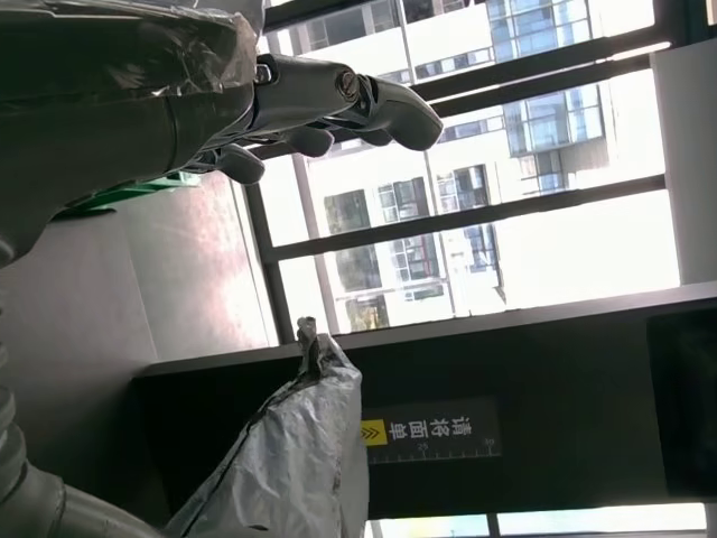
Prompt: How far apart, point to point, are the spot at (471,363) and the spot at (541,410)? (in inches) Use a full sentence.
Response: The spot at (471,363) and the spot at (541,410) are 2.3 in apart.

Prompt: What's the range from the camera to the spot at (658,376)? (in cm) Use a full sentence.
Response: Relative to the camera, the spot at (658,376) sits at a depth of 33.7 cm.

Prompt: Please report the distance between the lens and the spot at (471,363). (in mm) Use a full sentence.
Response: Measured from the camera, the spot at (471,363) is 353 mm away.

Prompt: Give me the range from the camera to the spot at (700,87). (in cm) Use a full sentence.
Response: The distance between the lens and the spot at (700,87) is 189.0 cm.

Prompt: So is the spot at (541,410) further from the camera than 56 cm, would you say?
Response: no

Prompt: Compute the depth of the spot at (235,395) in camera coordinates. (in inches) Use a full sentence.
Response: Along the camera's viewing axis, the spot at (235,395) is 15.1 in out.

